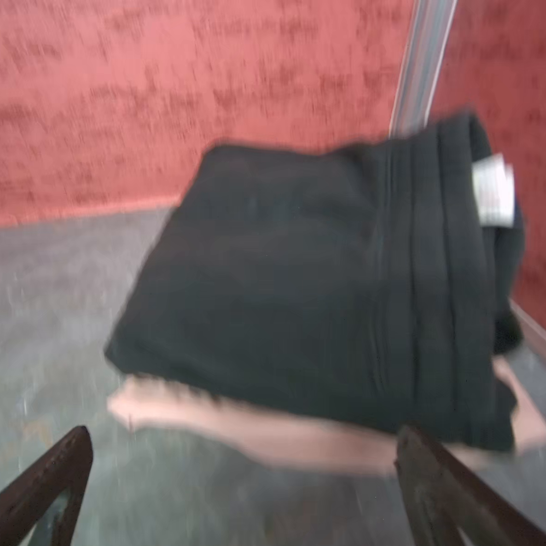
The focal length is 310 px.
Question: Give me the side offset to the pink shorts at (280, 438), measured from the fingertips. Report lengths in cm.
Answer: right by 2.3

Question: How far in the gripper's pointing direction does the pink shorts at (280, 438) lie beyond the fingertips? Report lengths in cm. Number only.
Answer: 4.6

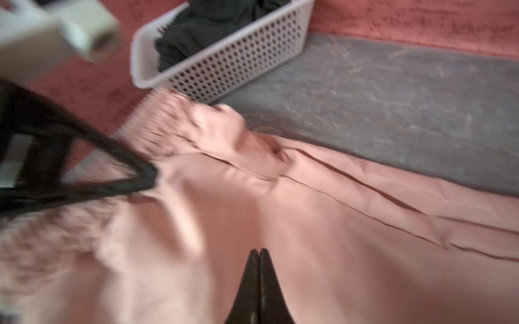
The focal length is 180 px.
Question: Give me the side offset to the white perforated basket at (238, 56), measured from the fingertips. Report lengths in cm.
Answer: left by 2.6

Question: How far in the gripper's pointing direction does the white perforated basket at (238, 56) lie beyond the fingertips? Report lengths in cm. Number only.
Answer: 29.3

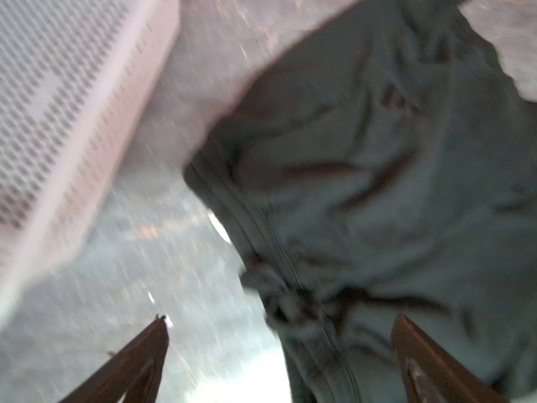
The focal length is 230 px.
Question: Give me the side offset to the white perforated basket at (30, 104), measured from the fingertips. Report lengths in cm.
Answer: left by 26.3

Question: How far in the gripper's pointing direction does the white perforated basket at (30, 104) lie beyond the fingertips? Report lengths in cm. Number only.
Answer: 20.0

